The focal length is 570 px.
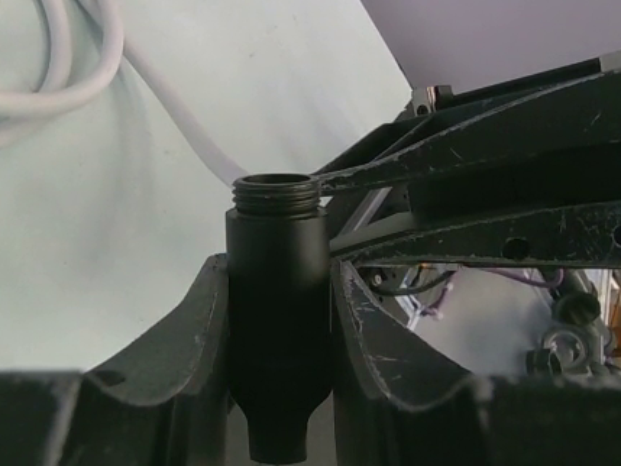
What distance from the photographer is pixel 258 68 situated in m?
0.551

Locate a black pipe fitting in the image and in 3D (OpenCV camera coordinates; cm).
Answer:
(277, 323), at (-0.7, 1.9, 12.4)

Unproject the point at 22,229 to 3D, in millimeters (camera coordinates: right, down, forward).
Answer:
(-177, -2, 341)

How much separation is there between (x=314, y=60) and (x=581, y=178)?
483 mm

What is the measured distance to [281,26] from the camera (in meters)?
0.600

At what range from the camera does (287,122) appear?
56.3cm

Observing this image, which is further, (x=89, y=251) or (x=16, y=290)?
(x=89, y=251)

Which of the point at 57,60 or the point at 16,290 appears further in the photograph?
the point at 57,60

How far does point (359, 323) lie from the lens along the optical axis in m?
0.105

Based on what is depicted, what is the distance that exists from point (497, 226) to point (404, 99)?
0.609 m

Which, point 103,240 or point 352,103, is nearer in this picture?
point 103,240

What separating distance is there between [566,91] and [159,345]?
14.8 centimetres

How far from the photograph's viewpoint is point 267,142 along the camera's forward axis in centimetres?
53.2

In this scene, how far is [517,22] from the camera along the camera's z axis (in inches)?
29.01

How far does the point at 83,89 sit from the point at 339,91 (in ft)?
1.124

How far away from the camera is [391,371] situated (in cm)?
8.5

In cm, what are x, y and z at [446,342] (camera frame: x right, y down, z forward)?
(15.8, 12.6, 67.3)

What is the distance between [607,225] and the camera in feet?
0.585
